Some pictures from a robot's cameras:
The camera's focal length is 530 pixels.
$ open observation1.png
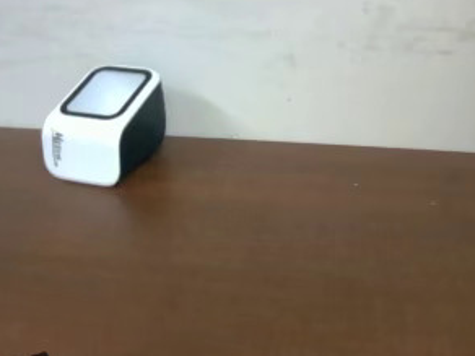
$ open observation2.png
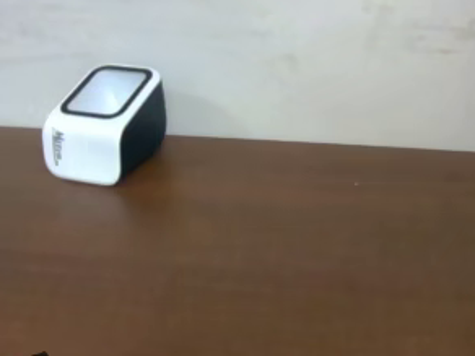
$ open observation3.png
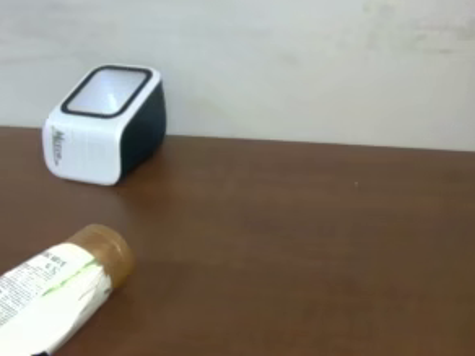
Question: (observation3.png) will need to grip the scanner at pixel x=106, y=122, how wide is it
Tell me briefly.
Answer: 127 millimeters

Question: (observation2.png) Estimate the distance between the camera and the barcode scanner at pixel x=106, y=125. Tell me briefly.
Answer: 508 millimeters.

